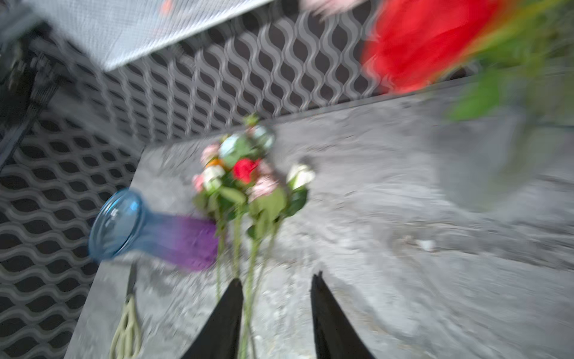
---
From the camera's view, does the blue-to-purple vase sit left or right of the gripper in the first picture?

left

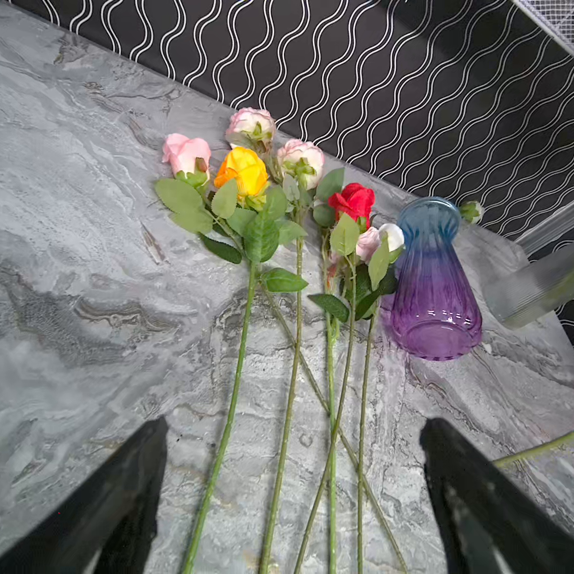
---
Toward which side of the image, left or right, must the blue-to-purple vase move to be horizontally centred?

left

